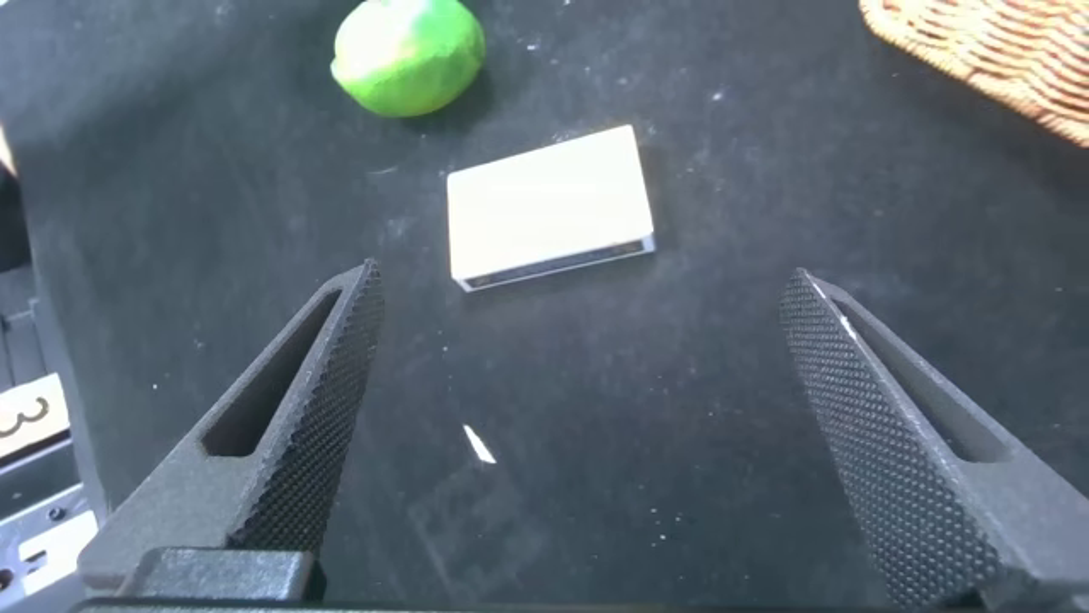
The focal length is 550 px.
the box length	0.099 metres.
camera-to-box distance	0.265 metres.
